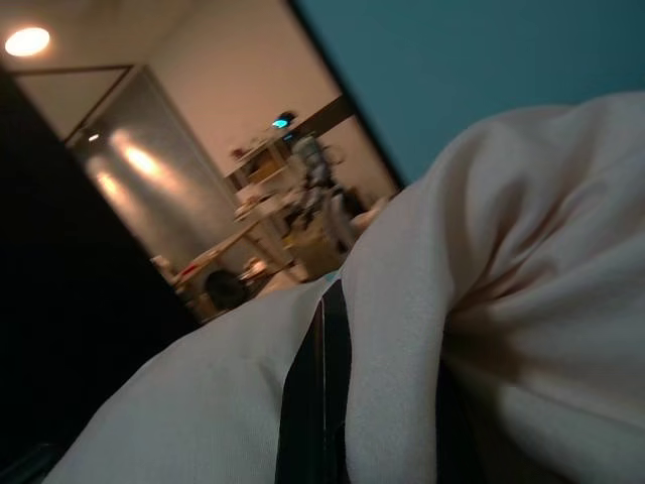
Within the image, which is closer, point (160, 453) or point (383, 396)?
point (383, 396)

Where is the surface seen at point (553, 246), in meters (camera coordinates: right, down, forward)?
(0.044, 0.002, 0.075)

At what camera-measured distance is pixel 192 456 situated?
0.294 ft

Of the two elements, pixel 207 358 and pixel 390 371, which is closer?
pixel 390 371

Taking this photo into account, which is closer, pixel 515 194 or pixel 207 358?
pixel 515 194

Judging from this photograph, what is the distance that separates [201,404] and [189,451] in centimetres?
1.3

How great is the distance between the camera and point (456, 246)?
77 mm

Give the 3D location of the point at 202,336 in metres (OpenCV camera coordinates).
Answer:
(-0.042, 0.036, 0.146)

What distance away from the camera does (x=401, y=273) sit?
0.073 meters

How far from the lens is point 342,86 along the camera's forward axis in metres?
0.688

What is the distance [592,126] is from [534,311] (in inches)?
1.86

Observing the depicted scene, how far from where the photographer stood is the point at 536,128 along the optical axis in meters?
0.093

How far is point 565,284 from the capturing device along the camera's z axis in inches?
2.76

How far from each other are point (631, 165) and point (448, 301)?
0.142ft

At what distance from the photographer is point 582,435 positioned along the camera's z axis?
64mm

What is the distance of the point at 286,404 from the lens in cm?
6.9

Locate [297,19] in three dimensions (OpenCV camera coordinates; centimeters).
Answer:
(-3.6, -37.8, 71.1)

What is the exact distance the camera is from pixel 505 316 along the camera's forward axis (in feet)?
0.245

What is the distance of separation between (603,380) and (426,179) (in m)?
0.049
